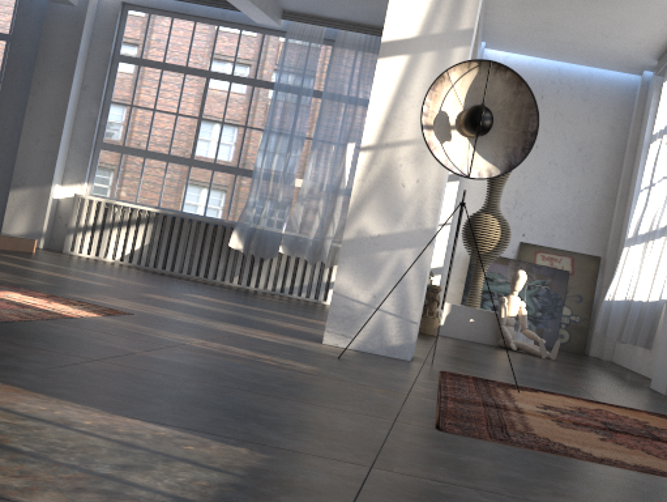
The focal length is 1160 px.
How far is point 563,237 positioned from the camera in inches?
638

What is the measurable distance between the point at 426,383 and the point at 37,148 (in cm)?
1195

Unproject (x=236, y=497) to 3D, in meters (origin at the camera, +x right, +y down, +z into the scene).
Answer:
(-0.19, 0.49, 2.32)

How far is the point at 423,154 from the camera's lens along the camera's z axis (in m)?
7.55

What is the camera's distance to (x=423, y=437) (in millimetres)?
3795

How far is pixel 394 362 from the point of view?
23.2 ft

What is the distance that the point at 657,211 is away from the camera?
12.8m

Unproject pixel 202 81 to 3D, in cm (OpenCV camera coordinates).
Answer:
(-189, -245, 1683)

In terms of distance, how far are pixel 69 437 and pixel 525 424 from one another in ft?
8.51

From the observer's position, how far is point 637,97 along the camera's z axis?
52.2 feet

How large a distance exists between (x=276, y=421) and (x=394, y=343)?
13.3 feet

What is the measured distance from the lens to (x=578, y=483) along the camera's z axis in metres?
3.42

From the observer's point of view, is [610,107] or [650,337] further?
[610,107]

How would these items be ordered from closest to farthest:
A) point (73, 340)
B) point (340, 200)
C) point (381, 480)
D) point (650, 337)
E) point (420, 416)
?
point (381, 480)
point (420, 416)
point (73, 340)
point (650, 337)
point (340, 200)

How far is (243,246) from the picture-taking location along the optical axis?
15.9 metres

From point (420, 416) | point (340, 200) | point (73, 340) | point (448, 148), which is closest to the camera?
point (420, 416)

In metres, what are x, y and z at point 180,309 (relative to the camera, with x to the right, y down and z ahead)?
(-1.10, 0.42, 8.36)

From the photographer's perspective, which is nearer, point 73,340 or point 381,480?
point 381,480

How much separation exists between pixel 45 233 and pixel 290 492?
14.9 metres

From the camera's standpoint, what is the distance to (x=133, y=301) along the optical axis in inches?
323

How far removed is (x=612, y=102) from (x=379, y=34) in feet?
11.3

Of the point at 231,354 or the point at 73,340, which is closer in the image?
the point at 73,340

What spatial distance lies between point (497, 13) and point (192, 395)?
36.9ft
